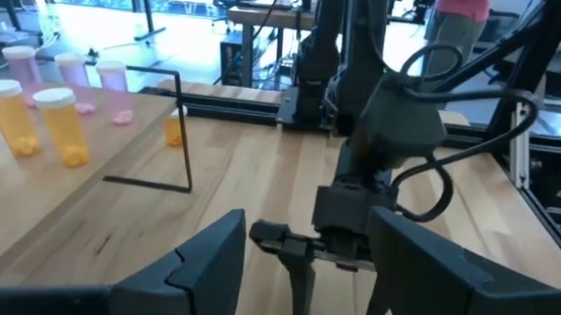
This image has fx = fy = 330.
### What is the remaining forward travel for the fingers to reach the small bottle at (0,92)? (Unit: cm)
15.6

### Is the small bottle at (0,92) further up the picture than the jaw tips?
yes

